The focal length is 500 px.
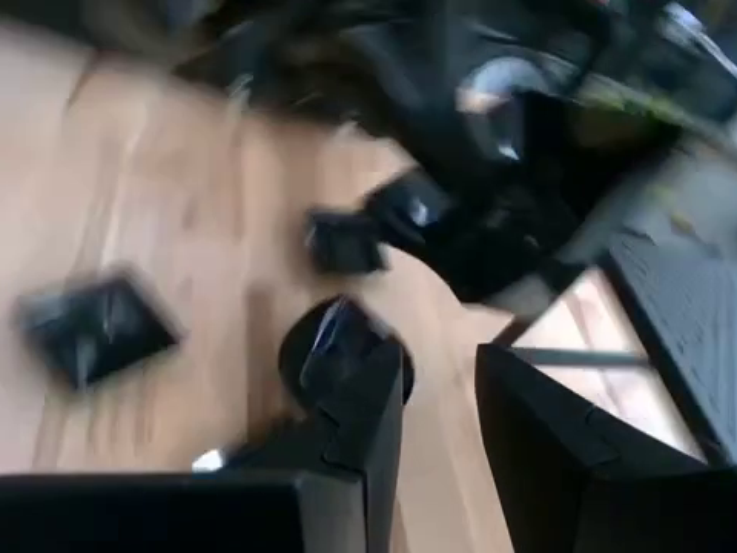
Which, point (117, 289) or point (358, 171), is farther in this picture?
point (358, 171)

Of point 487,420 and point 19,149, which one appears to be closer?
point 487,420

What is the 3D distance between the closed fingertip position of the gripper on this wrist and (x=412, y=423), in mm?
235

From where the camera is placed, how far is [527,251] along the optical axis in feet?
0.651

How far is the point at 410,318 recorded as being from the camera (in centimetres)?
38.9

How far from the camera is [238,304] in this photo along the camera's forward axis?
1.100 feet

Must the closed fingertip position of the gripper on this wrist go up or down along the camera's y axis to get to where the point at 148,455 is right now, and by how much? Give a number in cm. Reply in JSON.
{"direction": "down", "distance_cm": 7.2}

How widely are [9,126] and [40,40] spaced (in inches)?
4.73

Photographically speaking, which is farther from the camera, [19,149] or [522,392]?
[19,149]

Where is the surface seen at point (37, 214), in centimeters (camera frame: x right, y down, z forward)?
(-20.5, -3.9, 31.9)

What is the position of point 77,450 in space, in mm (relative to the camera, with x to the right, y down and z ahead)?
(-140, 84, 246)

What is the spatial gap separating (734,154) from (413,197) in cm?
489.2

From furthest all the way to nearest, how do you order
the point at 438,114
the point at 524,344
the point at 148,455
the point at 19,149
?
the point at 524,344 > the point at 19,149 > the point at 148,455 > the point at 438,114

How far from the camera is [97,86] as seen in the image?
16.47 inches

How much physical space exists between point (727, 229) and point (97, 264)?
142.47 inches

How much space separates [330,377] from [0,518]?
0.264 metres

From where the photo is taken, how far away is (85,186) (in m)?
0.347

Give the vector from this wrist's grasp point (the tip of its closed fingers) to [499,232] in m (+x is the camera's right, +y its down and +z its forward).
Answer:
(0.037, -0.037, 0.095)

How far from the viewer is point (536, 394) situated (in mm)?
77

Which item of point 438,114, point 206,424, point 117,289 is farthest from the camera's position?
point 117,289

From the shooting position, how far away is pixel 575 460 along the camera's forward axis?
2.30 inches

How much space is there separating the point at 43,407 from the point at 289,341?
0.413ft

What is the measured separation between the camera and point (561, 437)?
6.3 cm

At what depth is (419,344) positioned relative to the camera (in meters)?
0.375

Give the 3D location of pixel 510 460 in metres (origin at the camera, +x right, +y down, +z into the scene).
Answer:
(0.024, 0.030, 0.081)

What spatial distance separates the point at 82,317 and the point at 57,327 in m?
0.013

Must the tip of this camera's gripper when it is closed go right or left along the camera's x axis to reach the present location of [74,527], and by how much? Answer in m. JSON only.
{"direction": "left", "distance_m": 0.038}
